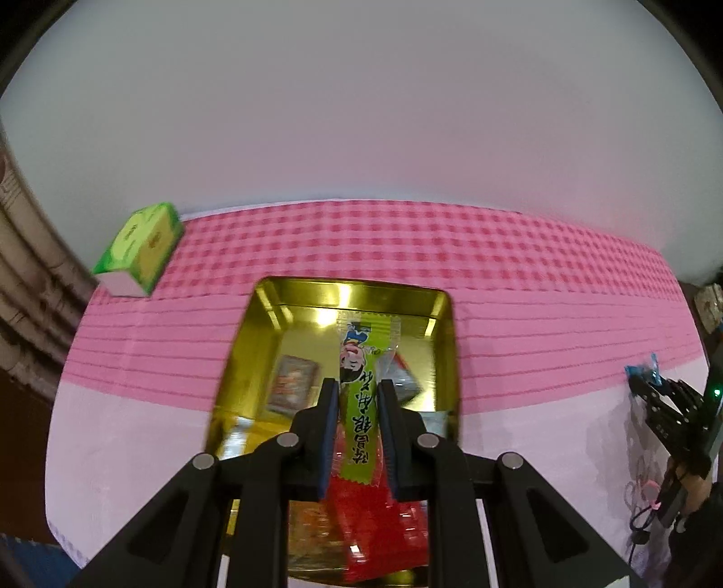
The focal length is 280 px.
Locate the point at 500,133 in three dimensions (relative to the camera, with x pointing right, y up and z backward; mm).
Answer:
(186, 229, -271)

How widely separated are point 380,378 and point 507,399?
16.2 cm

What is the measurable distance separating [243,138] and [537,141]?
39.7 centimetres

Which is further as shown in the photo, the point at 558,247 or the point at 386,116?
the point at 558,247

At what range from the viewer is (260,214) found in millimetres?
369

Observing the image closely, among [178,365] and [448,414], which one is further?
[178,365]

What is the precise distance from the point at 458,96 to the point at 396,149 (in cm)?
11.1

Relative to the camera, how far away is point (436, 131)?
0.935 feet

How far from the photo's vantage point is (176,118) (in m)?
0.251

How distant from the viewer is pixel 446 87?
9.19 inches

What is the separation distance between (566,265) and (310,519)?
394 millimetres

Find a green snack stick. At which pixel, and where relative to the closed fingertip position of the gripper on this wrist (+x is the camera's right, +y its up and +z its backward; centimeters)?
(359, 407), offset (0.1, -0.5, 2.2)

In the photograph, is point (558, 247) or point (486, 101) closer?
point (486, 101)

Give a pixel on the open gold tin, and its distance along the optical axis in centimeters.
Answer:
[445,343], 22.2 centimeters

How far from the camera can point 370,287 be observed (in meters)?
0.230

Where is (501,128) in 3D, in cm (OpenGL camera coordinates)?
(18.6, 23.3, -26.4)

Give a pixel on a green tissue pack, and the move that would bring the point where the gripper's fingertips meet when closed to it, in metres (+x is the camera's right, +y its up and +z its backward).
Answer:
(139, 241), offset (-0.283, 0.124, -0.140)

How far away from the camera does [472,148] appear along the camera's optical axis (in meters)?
0.296

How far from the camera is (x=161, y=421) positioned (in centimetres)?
20.6

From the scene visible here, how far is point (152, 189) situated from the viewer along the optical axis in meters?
0.342
